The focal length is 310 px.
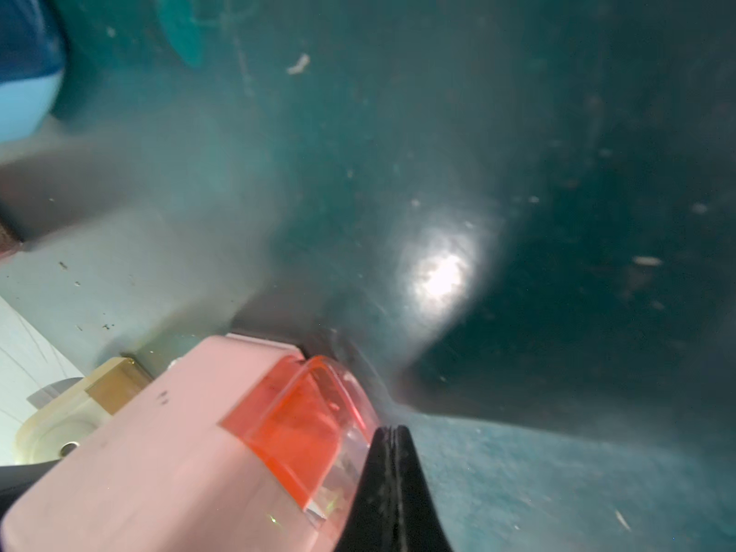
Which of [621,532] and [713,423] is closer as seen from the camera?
[713,423]

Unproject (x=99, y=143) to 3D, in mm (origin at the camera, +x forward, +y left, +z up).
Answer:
(108, 91, 42)

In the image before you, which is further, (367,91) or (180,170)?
(180,170)

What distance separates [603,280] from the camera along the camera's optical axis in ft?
0.170

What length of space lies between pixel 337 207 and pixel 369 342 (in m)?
0.041

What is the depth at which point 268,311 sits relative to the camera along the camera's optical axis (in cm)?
11.4

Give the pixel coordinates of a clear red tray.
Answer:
(298, 425)

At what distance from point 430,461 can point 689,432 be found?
3.03 inches

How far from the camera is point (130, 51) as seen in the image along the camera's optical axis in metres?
0.079

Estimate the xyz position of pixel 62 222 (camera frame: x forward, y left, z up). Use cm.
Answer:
(17.3, 16.4, 2.7)

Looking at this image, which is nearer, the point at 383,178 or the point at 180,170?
the point at 383,178

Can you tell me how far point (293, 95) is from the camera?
0.063 meters

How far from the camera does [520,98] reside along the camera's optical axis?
1.77 inches

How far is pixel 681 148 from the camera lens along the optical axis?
3.9cm

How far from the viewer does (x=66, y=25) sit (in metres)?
0.085

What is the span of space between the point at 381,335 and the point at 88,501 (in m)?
0.090

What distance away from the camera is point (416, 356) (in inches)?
3.41

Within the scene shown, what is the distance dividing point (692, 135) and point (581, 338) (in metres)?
0.036
